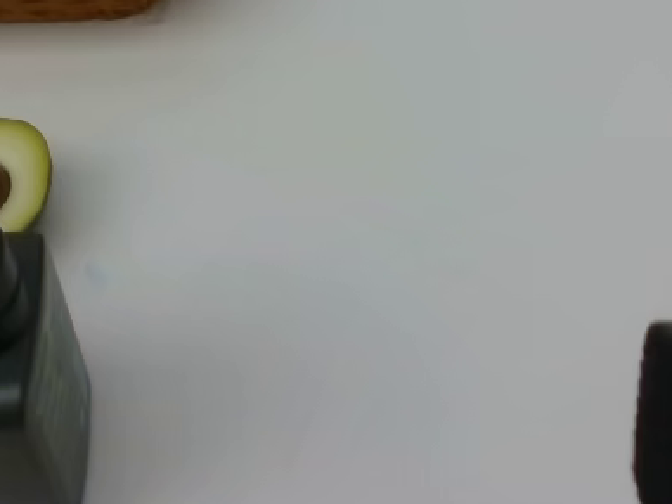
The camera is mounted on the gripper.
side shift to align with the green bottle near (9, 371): 75 millimetres left
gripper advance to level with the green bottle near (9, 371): 154 millimetres
